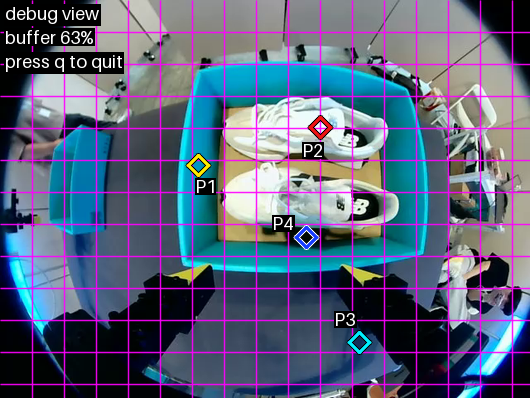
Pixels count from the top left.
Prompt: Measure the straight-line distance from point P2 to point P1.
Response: Best guess: 19.2 cm.

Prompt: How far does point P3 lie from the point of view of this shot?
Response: I'd estimate 34.7 cm.

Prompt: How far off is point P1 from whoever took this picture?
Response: The camera is 24.6 cm from point P1.

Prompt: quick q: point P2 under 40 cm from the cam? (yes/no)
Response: Yes.

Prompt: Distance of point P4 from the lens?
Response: Roughly 33.8 cm from the viewpoint.

